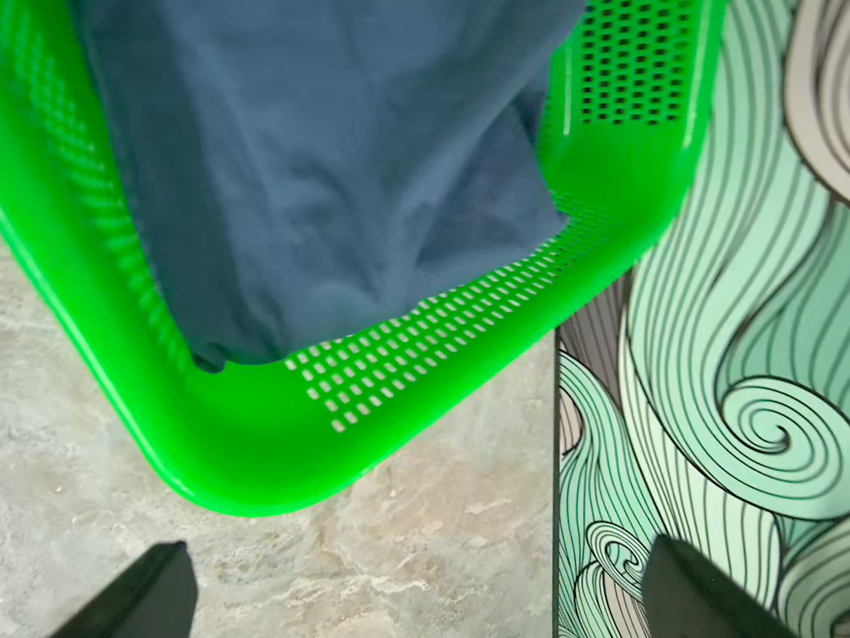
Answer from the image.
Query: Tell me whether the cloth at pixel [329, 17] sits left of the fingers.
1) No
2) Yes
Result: 2
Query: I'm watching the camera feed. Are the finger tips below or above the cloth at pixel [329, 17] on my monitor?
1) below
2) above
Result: 1
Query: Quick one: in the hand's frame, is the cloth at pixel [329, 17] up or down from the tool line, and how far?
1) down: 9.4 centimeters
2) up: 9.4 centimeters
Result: 2
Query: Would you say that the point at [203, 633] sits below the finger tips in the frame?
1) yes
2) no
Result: 1
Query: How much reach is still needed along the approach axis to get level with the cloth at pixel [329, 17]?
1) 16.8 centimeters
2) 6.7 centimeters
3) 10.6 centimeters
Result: 1
